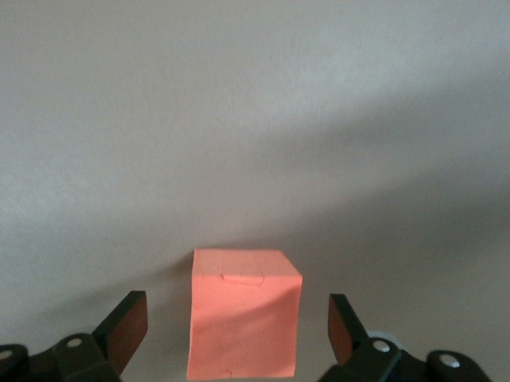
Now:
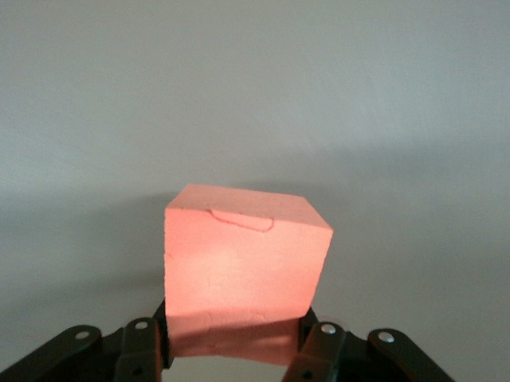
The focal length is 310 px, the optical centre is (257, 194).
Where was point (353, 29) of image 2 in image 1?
out of view
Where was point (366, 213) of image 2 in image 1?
[286, 161]
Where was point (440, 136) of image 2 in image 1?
[351, 62]
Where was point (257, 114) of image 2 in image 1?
[141, 75]
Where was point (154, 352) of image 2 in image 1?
on the gripper
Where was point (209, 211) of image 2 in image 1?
moved
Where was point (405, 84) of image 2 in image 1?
[299, 12]
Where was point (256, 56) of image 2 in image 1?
[125, 11]
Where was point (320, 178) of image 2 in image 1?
[226, 132]
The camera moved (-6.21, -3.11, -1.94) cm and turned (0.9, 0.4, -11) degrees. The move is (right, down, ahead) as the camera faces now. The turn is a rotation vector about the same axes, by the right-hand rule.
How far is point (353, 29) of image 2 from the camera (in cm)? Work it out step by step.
In image 1: out of view, so can't triangulate
Depth by eye ≈ 22.5 cm
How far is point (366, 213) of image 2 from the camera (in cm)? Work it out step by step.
In image 1: (286, 161)
Lens distortion: small
With the camera's turn undone = (286, 161) rotated by (-0.9, -0.4, 11) degrees = (289, 172)
Shift in x = 289 − 366 = -77 px
Pixels from centre = 289 − 257 = 32 px
Depth = (focal length × move right − pixels from centre × move ahead) ÷ shift = (310 × (-6.21) − 32 × (-1.94)) ÷ (-77) = (-1925.1 − (-62.08)) ÷ (-77) = -1863.02 ÷ (-77) = 24.2 cm
